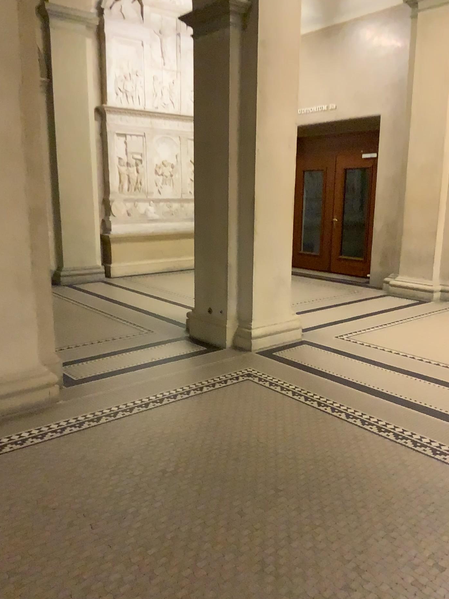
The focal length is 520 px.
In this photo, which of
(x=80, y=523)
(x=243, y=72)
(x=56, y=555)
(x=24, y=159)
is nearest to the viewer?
(x=56, y=555)

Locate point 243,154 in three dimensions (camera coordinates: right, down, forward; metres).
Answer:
(0.18, -1.35, 4.79)

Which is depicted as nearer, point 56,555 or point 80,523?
point 56,555

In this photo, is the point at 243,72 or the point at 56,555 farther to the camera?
the point at 243,72

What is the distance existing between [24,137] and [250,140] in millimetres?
2087

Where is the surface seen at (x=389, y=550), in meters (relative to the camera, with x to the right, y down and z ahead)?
(0.70, 1.07, 2.23)

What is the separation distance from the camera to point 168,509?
2495 millimetres

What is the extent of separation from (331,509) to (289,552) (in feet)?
1.29

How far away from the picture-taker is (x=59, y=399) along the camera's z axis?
3756 mm

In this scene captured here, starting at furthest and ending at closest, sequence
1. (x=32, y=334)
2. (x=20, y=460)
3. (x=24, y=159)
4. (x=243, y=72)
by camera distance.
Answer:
(x=243, y=72)
(x=32, y=334)
(x=24, y=159)
(x=20, y=460)

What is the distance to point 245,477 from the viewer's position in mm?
2787

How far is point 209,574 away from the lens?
2076 mm

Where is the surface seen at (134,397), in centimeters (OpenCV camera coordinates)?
(-67, 72, 381)

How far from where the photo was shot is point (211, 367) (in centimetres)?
444

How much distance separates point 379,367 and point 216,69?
119 inches

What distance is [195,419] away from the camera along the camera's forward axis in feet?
11.5

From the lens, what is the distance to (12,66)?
3383 mm

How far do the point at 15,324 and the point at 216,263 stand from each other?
2014 millimetres

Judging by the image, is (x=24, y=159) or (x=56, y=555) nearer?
(x=56, y=555)

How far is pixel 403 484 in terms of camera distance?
8.93ft

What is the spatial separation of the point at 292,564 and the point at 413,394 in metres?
2.14

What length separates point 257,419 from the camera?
3.51 meters

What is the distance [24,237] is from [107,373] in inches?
52.8
